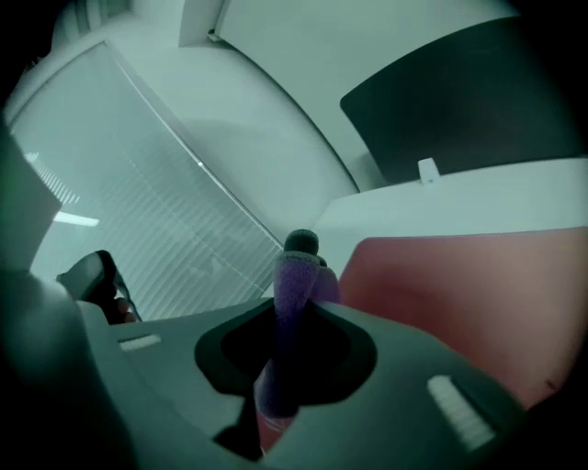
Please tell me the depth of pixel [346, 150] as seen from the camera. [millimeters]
approx. 473 millimeters
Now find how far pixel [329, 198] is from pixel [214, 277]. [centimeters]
approx. 49 centimeters
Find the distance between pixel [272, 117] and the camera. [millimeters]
approx. 427 millimeters
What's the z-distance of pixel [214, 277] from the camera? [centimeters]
approx. 37 centimeters
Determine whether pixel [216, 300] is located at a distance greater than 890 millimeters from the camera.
no
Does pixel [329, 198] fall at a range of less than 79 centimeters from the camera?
yes
